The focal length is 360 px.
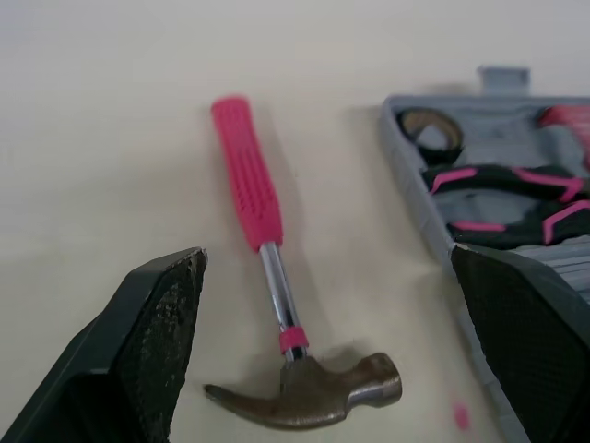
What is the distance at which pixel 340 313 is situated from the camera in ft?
0.545

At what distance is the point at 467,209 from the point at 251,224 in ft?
0.388

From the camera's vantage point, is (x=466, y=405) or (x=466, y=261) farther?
(x=466, y=405)

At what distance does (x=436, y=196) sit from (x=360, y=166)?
4.8 cm

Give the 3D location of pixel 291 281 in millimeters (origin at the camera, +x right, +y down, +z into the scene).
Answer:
(-3, 28, 172)

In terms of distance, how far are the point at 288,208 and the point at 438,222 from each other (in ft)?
0.250

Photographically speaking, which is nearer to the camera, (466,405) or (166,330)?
(166,330)

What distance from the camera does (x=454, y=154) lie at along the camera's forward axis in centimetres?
21.1

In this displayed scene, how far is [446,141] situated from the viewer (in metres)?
0.217

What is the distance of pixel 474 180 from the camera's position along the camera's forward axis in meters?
0.201

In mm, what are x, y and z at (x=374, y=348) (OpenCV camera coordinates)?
(34, 55, 159)

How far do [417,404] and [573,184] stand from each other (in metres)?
0.158

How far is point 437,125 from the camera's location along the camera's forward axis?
0.224m

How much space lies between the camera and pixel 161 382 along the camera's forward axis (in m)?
0.069

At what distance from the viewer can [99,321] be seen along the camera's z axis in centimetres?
6.1

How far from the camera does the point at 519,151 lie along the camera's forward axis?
23.0 centimetres

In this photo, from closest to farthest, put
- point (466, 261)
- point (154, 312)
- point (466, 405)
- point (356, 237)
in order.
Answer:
1. point (154, 312)
2. point (466, 261)
3. point (466, 405)
4. point (356, 237)

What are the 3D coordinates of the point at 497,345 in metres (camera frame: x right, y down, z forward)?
(0.044, 0.028, 0.080)

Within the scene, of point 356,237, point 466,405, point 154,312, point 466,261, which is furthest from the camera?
point 356,237

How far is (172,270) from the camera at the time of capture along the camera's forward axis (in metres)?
0.078

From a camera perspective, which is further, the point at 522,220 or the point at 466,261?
the point at 522,220

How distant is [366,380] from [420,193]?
0.098 metres
